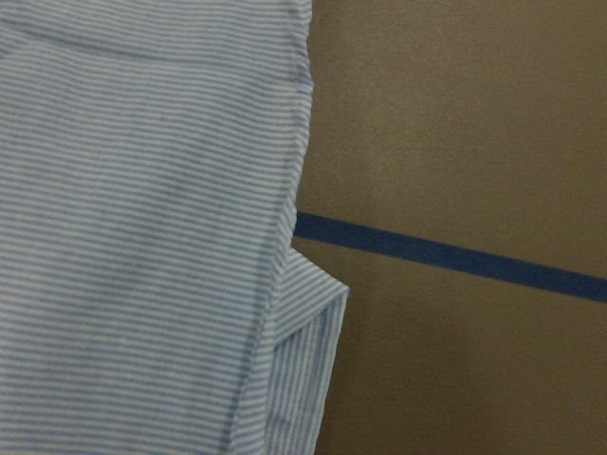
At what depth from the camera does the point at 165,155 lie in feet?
0.50

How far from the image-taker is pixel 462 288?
6.88 inches

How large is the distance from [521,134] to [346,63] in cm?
8.2

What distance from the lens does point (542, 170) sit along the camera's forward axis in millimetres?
188

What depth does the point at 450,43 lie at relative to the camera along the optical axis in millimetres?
194

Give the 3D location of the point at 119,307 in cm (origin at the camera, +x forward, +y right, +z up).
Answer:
(14.3, -6.0, -2.7)

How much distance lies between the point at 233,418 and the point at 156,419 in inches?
0.96

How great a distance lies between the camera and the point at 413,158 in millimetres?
182

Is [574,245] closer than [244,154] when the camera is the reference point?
No

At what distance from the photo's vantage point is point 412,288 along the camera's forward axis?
172mm

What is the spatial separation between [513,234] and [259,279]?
0.11m

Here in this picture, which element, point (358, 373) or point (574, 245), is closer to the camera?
point (358, 373)

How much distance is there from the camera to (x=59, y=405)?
13.5 centimetres

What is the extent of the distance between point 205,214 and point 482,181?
0.11m

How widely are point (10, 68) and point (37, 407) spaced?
4.68 inches

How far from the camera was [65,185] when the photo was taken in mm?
147

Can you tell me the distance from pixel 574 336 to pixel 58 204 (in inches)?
7.87

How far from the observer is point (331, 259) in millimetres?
170

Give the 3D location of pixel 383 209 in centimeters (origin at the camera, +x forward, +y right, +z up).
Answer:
(17.6, 3.2, 0.7)

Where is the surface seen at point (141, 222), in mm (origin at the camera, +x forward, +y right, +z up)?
(147, -54, 1)

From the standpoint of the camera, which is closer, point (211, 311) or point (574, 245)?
point (211, 311)
